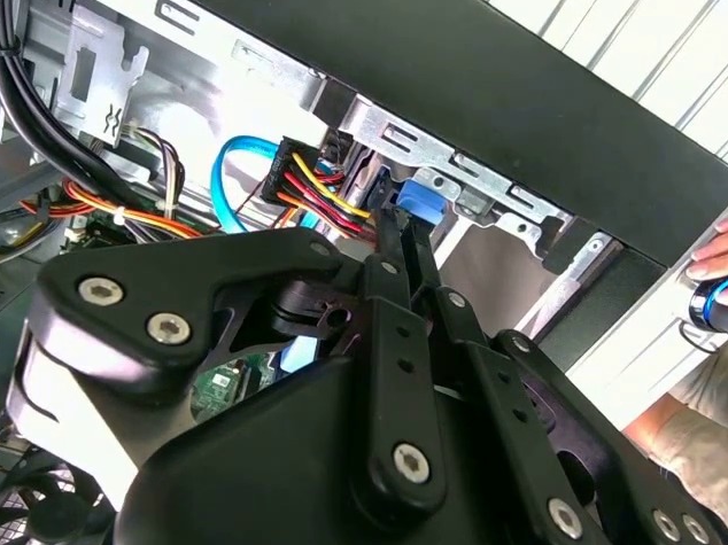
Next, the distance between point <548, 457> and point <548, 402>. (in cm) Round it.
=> Around 3cm, point to point.
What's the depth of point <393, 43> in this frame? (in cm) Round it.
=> It's roughly 12cm from the lens.
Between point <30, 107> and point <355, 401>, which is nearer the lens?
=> It's point <355, 401>.
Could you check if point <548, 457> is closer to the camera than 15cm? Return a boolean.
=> true
